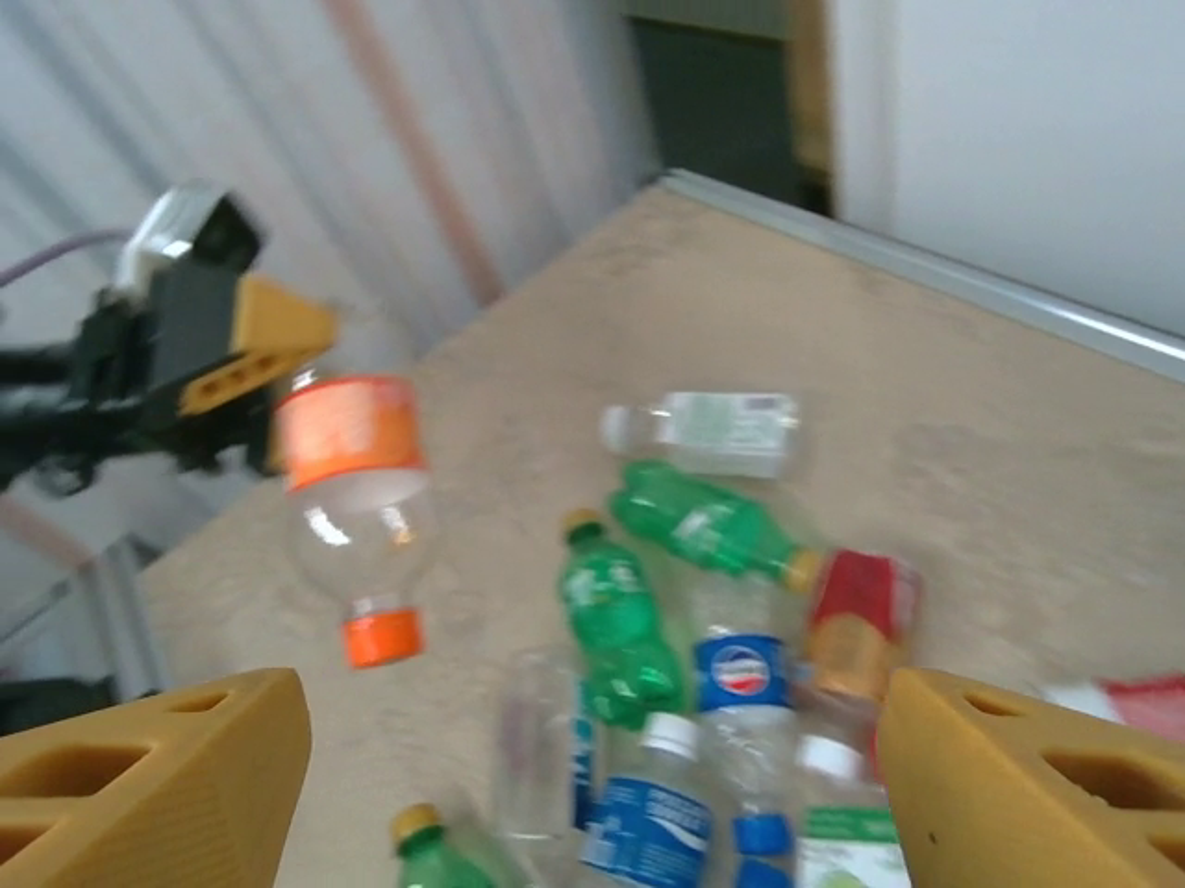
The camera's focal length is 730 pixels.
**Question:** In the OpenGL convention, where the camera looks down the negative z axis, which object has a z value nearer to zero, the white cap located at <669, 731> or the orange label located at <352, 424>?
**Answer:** the orange label

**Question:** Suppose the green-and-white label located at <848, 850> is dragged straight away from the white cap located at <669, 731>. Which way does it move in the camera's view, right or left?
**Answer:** right

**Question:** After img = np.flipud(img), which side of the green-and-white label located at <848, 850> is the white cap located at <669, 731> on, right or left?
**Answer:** left

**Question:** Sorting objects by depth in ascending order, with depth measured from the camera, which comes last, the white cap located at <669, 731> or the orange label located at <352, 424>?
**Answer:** the white cap

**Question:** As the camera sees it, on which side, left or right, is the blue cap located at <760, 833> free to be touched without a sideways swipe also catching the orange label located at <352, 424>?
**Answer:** right

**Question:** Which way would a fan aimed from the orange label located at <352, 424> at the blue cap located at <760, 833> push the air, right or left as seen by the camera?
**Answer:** right

